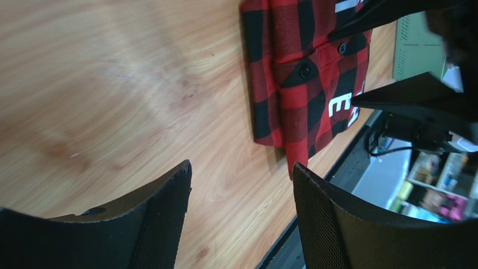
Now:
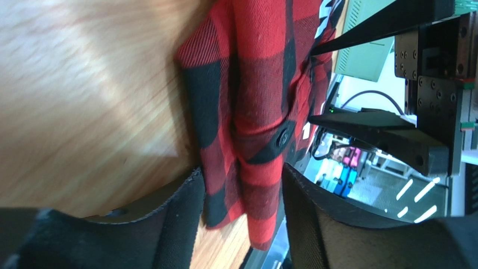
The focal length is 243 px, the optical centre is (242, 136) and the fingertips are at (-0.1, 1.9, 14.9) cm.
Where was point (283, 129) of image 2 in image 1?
[304, 63]
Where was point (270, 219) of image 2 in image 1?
[301, 143]
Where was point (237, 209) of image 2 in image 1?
[278, 135]
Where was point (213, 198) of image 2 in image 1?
[258, 107]
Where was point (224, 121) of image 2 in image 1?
[267, 57]
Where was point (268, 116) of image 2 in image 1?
[290, 47]
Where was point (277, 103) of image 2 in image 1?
[296, 39]
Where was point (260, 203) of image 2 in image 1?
[291, 124]
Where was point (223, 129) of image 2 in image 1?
[266, 64]
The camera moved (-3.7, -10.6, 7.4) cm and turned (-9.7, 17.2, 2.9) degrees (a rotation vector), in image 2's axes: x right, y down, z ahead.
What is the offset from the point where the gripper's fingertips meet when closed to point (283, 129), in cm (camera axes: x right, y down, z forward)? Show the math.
In image 1: (304, 63)
Lens distortion: small
Corrected for the turn = (304, 63) rotated by (9.7, -17.2, -2.9) degrees = (226, 17)
Shift in y = 17 - 129 = -112 px
Pixels from centre = 17 - 136 = -119 px
Depth = (focal length * move down - pixels from centre * move ahead) / shift = (243 * (-10.6) - (-119) * 7.4) / (-112) = (-2575.8 - (-880.6)) / (-112) = -1695.2 / (-112) = 15.1 cm
Right of the camera = (x - centre x) * depth / focal length = (283 - 242) * 15.1 / 243 = 2.5 cm
Down from the camera = (y - centre y) * depth / focal length = (129 - 136) * 15.1 / 243 = -0.4 cm
Offset = (right, down, depth) - fingertips = (2.5, -0.4, 15.1) - (-0.1, 1.9, 14.9) = (2.6, -2.3, 0.2) cm
If I closed now, would that point be between the fingertips? no
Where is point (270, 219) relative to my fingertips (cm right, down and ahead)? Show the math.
In image 1: (301, 143)
Lens distortion: small
Corrected for the turn = (301, 143) rotated by (9.7, -17.2, -2.9) degrees = (226, 101)
Shift in y = 101 - 219 = -118 px
Pixels from centre = 101 - 136 = -35 px
Depth = (focal length * move down - pixels from centre * move ahead) / shift = (243 * (-10.6) - (-35) * 7.4) / (-118) = (-2575.8 - (-259)) / (-118) = -2316.8 / (-118) = 19.6 cm
Right of the camera = (x - centre x) * depth / focal length = (270 - 242) * 19.6 / 243 = 2.3 cm
Down from the camera = (y - centre y) * depth / focal length = (219 - 136) * 19.6 / 243 = 6.7 cm
Offset = (right, down, depth) - fingertips = (2.3, 6.7, 19.6) - (-0.1, 1.9, 14.9) = (2.4, 4.8, 4.7) cm
If I closed now, would that point be between the fingertips? no
